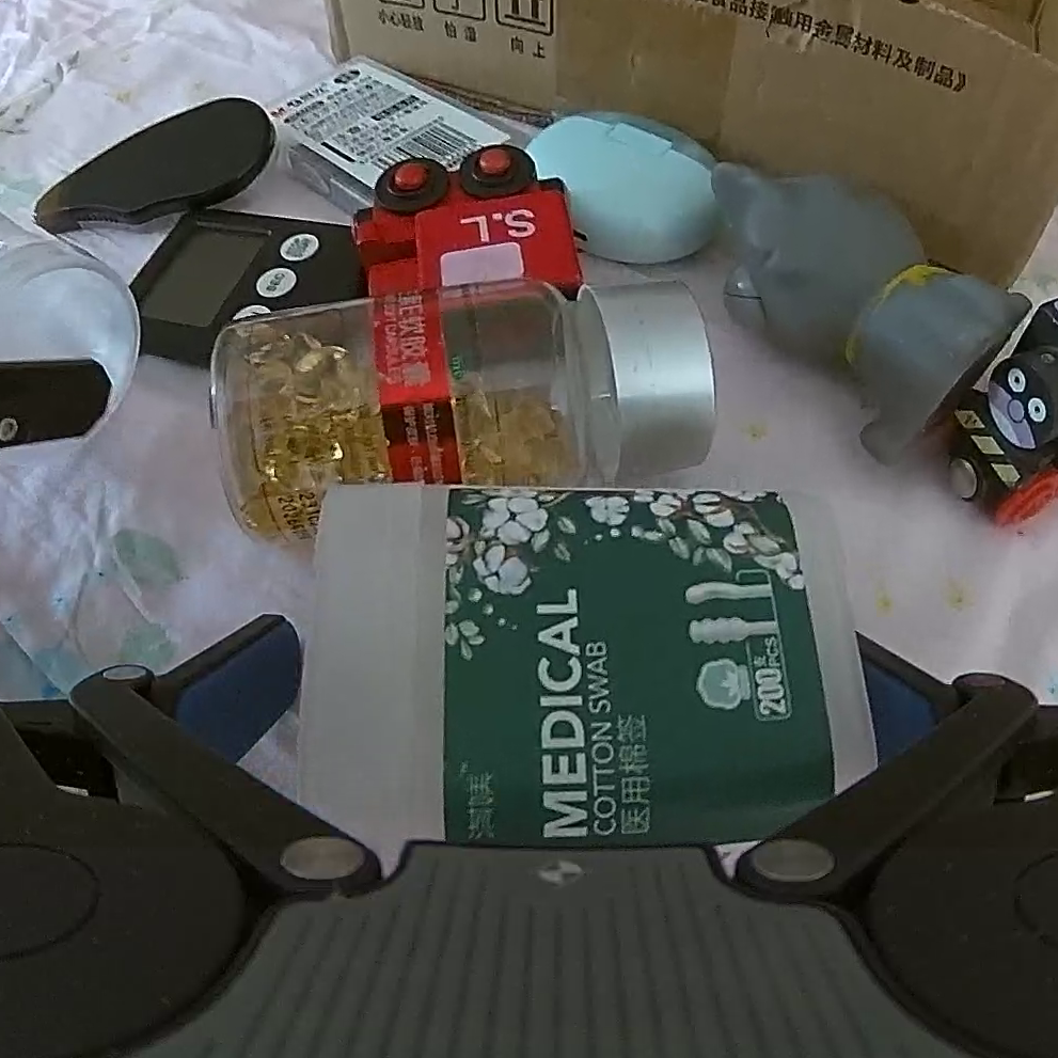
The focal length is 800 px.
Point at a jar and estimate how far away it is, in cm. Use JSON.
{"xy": [511, 383], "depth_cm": 13.5}
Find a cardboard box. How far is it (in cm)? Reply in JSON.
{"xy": [808, 3], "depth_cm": 16.9}
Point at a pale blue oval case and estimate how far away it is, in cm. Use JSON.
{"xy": [636, 176], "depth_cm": 19.9}
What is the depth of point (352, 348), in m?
0.13
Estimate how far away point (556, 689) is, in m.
0.10
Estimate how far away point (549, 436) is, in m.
0.14
